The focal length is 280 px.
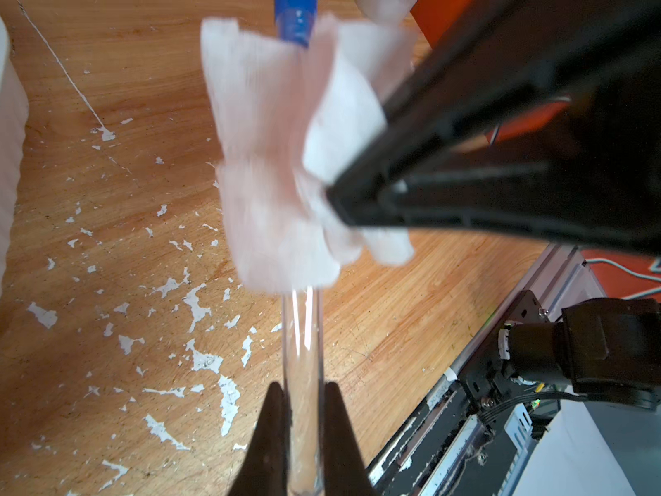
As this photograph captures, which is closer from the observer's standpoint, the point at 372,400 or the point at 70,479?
the point at 70,479

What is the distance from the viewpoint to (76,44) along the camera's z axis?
227 millimetres

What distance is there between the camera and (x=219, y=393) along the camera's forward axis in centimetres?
21.3

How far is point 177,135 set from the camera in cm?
25.0

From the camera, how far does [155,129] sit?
241mm

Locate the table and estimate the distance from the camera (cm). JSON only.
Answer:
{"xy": [123, 224], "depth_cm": 21.0}

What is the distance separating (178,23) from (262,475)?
38.4 cm

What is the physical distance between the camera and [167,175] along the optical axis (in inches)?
9.30

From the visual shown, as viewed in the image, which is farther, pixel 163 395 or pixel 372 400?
pixel 372 400

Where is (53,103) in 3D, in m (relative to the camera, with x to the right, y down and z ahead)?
(-0.228, -0.111, 0.207)

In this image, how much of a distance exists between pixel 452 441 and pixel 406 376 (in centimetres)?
8.2

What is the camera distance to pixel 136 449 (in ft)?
0.59

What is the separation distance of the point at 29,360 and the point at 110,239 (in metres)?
0.09

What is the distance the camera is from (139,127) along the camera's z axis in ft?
0.77

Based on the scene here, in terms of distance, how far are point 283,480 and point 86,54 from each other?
1.122 ft

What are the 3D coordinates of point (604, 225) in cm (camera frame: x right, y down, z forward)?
(5.9, -0.5, 6.5)

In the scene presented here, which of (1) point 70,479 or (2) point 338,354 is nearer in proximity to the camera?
(1) point 70,479

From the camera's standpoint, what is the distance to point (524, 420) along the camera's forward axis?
0.36 m
